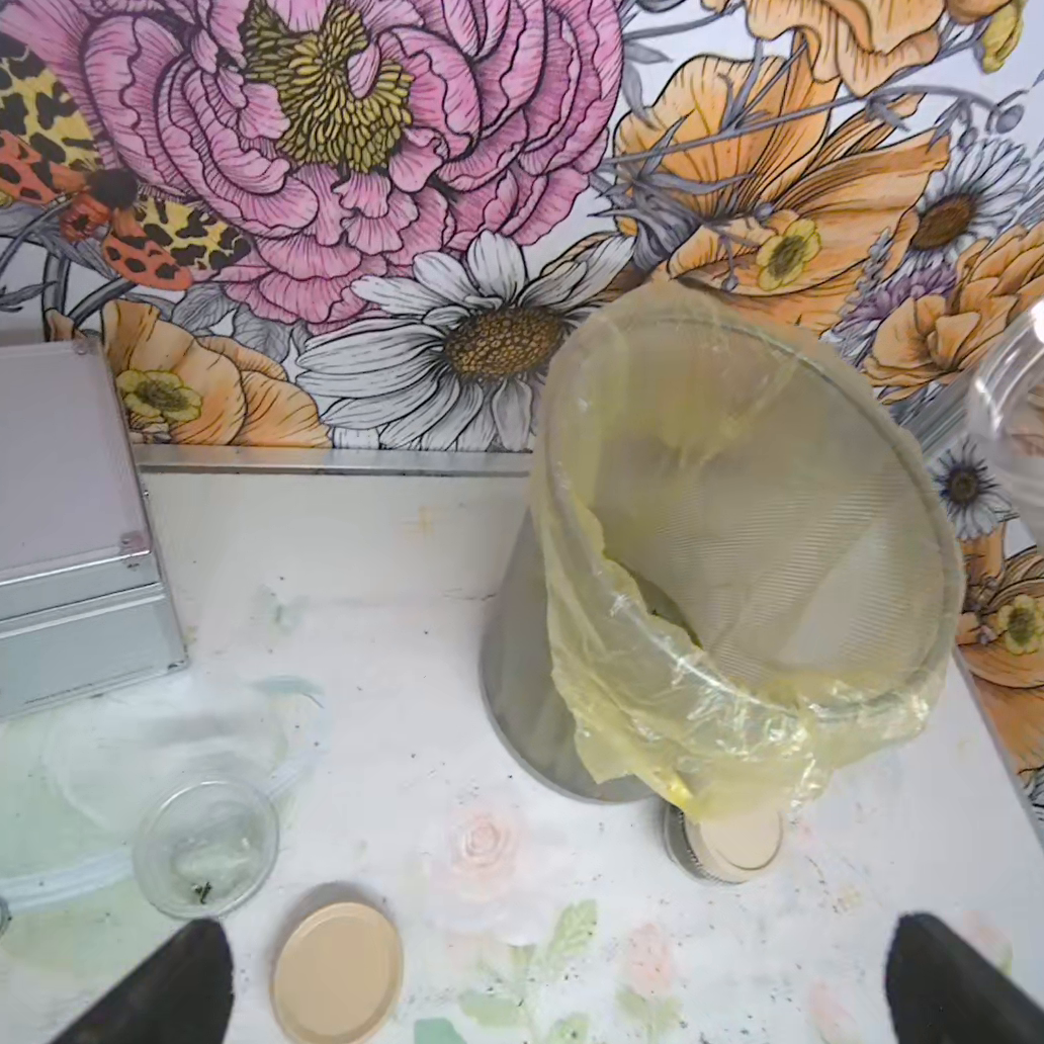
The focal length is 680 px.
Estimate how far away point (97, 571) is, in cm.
37.5
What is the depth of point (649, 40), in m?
0.423
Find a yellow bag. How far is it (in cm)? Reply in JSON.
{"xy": [735, 512], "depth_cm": 55.0}
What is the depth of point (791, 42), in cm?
44.4
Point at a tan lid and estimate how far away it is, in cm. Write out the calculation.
Position in the image: (338, 967)
Edges: (273, 977), (401, 977)
Size in pixels = 401 - 273 = 128 px
Actual size ≈ 7.7 cm
Depth = focal length * actual size / size in pixels = 680 * 7.7 / 128 = 40.9 cm
